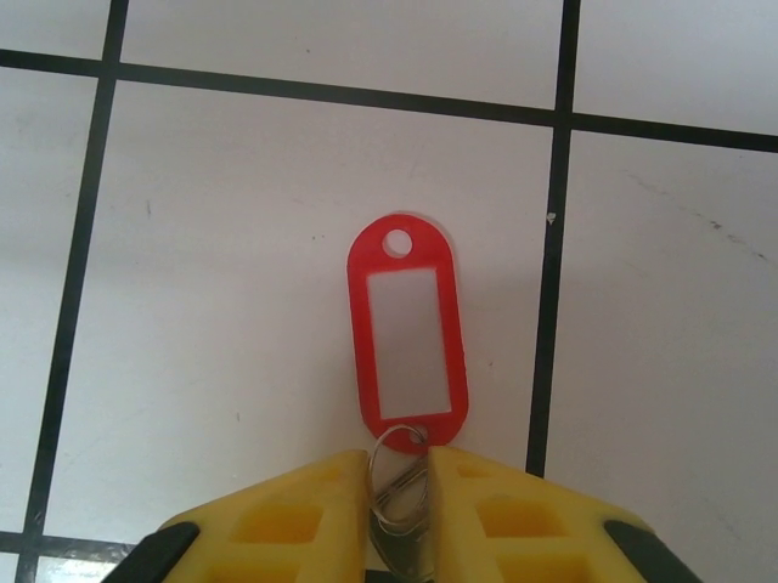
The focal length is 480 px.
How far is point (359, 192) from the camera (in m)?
0.102
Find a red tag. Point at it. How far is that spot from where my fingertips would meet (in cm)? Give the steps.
Where the fingertips would meet: pixel (399, 473), depth ≈ 9.3 cm
Red tag: pixel (371, 258), depth ≈ 10.1 cm
Forward = object depth - fingertip depth = 10.1 - 9.3 = 0.8 cm
Right of the fingertips ≈ -0.6 cm
Down from the fingertips ≈ -4.2 cm
Straight-line distance = sqrt(forward^2 + right^2 + down^2) = sqrt(0.8^2 + (-0.6)^2 + (-4.2)^2) = 4.3 cm
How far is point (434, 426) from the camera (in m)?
0.098
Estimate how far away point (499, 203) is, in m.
0.102
